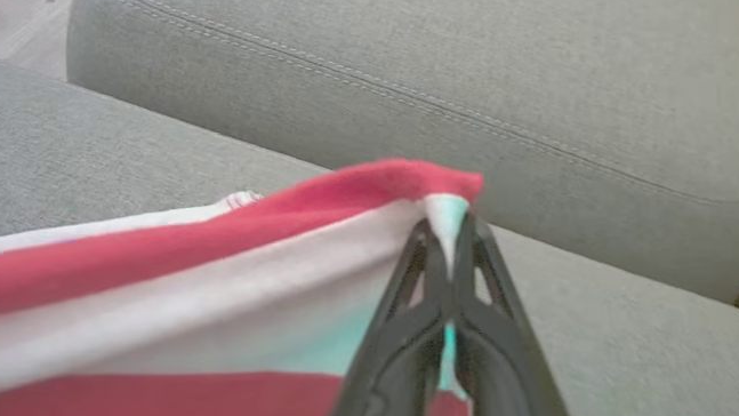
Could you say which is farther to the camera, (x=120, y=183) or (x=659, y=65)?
(x=659, y=65)

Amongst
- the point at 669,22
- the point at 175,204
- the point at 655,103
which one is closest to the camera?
the point at 175,204

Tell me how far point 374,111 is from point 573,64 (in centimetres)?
14.3

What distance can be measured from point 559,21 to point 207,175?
0.272m

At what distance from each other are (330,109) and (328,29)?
54mm

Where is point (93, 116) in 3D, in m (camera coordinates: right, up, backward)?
(-0.132, 0.045, -0.288)

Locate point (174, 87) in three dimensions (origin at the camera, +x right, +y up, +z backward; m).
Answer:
(-0.136, 0.085, -0.414)

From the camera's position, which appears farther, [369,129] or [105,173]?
[369,129]

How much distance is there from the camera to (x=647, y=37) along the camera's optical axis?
401mm

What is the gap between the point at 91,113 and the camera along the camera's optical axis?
0.289 m

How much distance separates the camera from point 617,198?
363 millimetres

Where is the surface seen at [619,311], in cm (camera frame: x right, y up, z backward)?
(12.0, -5.0, -26.0)

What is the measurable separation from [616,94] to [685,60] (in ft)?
0.277

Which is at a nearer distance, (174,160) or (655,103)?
(174,160)

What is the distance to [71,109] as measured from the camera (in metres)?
0.289

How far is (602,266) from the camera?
284mm

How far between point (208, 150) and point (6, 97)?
0.097m

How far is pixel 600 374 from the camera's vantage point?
0.231 meters

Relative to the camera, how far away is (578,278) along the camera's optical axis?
10.65 inches

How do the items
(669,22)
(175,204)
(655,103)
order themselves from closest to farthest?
(175,204) < (655,103) < (669,22)

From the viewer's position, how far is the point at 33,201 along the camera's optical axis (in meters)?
0.246

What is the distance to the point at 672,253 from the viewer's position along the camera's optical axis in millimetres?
375

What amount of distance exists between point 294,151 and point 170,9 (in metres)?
0.125
